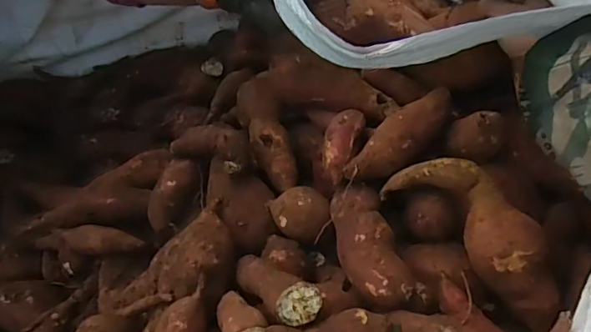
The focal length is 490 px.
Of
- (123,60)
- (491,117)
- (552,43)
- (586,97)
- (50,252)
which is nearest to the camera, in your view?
(586,97)

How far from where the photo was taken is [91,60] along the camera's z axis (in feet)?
3.029

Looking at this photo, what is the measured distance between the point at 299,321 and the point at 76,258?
0.351 m

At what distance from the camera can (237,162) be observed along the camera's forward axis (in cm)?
58.5

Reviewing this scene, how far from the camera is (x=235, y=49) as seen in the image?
2.685 feet

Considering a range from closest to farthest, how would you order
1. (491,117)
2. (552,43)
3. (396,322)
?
1. (552,43)
2. (396,322)
3. (491,117)

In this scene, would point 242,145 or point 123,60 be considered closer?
point 242,145

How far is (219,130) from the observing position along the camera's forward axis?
1.983ft

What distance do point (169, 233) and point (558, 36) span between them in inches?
18.40

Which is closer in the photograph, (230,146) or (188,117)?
(230,146)

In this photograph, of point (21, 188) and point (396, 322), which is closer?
point (396, 322)

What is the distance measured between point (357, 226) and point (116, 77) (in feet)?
2.060

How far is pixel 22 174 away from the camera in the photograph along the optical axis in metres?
0.818

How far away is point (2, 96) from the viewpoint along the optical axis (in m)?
0.840

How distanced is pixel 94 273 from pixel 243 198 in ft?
0.713

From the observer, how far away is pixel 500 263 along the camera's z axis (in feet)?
1.635

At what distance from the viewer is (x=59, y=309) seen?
23.51 inches

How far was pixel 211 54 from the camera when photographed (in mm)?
951

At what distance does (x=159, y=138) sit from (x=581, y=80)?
620 millimetres

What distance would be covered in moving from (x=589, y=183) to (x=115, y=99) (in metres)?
0.803

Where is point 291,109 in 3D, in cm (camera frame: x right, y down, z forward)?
(-0.5, -8.1, 70.2)

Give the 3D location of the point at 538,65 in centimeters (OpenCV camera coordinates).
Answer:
(19.2, -7.9, 38.3)

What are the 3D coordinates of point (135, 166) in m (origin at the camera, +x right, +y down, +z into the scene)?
(-0.218, 0.001, 0.662)
